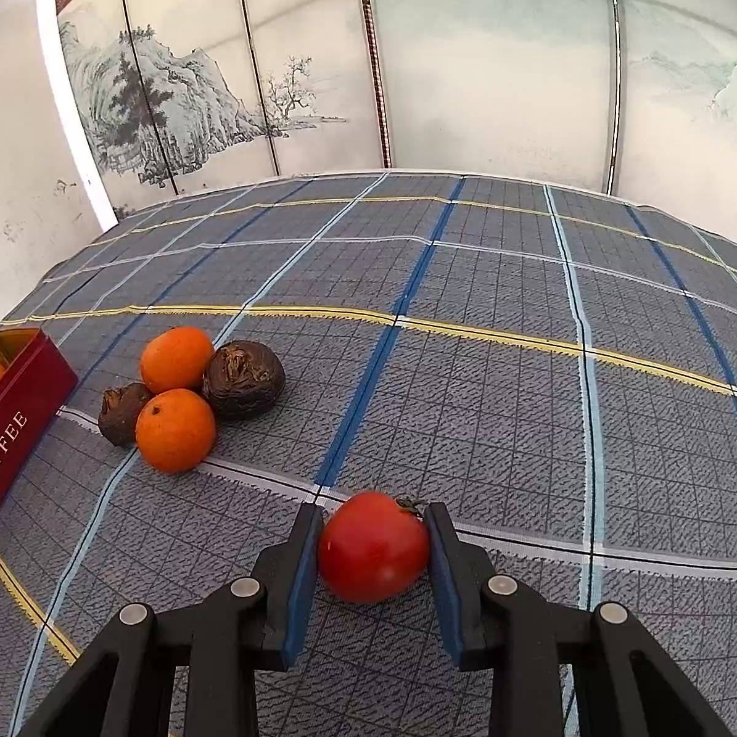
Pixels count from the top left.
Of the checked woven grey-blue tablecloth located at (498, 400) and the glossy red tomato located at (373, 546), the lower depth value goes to the glossy red tomato.
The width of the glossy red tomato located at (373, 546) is 3 cm.
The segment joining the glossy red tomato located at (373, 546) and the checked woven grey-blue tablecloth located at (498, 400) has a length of 9 cm.
